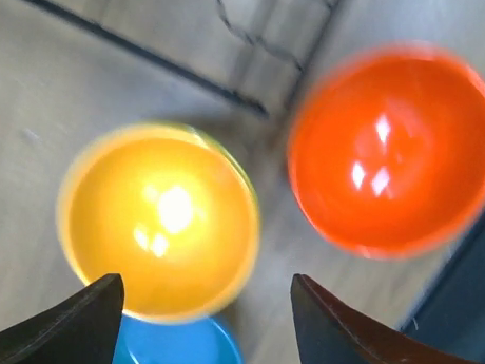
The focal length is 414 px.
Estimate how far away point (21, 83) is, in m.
0.28
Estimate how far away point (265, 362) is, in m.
0.33
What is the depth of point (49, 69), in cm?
27.5
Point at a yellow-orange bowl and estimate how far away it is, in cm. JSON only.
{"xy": [159, 219], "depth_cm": 27.1}
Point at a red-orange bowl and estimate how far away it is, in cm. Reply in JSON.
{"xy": [397, 149], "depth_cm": 25.6}
